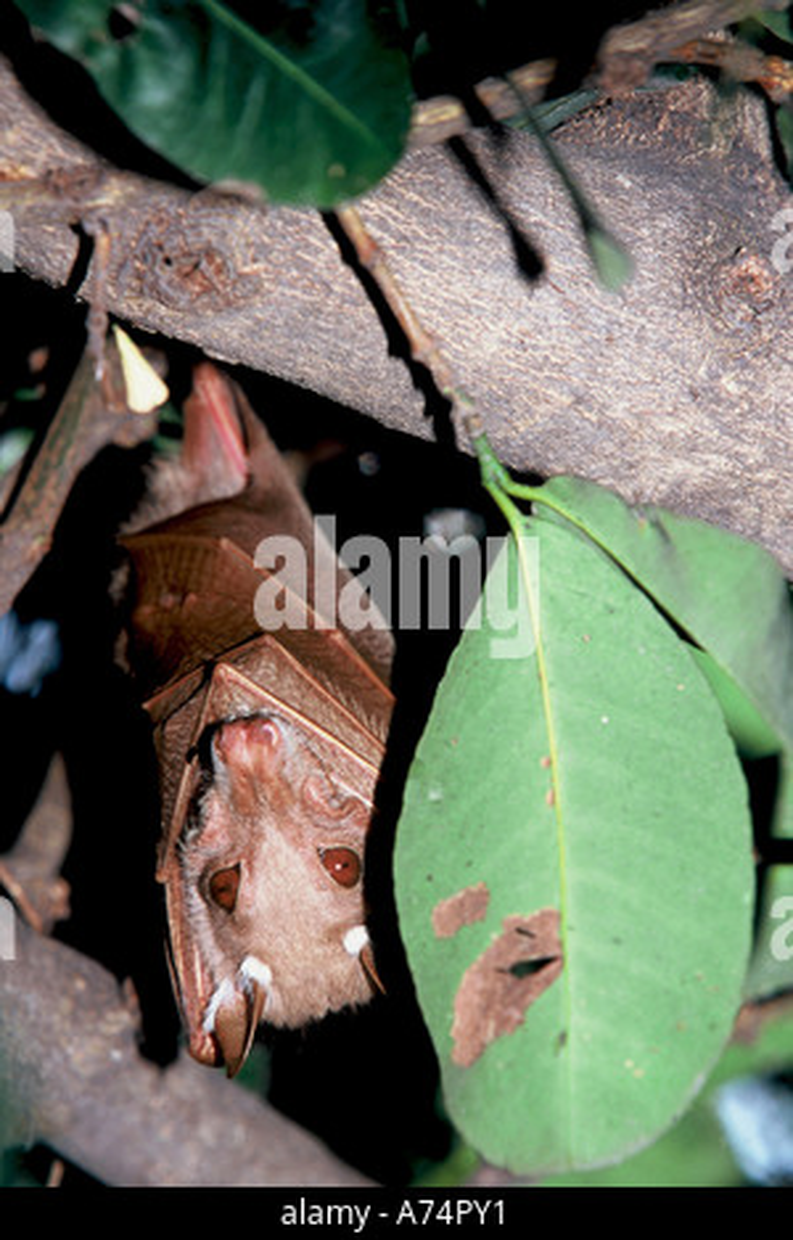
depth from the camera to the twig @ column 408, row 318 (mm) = 219
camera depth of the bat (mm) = 296
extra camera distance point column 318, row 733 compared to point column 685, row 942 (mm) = 92
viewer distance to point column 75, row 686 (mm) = 372
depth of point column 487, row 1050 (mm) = 205
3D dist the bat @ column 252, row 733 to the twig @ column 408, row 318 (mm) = 106
